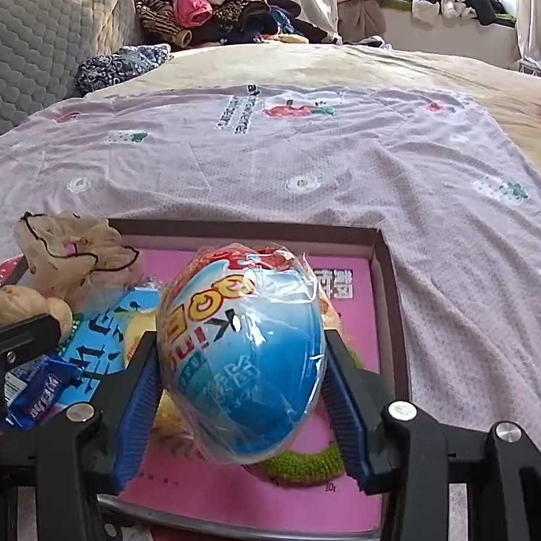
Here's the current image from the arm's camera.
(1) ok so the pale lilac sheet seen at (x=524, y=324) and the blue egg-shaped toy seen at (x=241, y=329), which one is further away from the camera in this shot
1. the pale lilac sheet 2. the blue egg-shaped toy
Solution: 1. the pale lilac sheet
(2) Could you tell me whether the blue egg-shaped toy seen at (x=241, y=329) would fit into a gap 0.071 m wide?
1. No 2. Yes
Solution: 2. Yes
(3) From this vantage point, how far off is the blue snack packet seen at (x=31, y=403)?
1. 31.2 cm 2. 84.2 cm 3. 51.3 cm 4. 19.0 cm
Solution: 4. 19.0 cm
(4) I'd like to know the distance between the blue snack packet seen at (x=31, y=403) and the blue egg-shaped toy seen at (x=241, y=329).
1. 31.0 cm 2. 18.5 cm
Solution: 2. 18.5 cm
